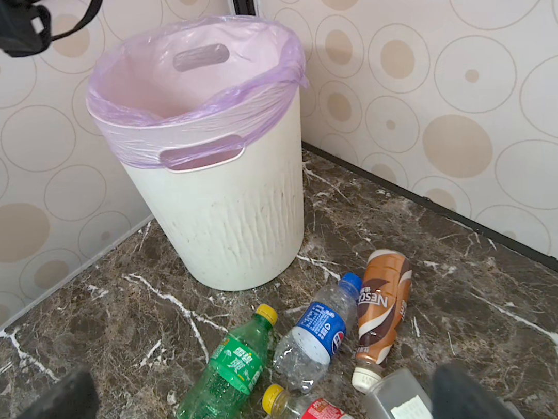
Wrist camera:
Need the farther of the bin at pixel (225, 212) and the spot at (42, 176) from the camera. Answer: spot at (42, 176)
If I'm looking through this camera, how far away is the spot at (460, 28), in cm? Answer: 45.1
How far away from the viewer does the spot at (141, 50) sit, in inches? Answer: 19.0
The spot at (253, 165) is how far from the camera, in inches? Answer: 15.3
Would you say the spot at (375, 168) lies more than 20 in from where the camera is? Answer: Yes
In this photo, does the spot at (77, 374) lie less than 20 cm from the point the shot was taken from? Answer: Yes
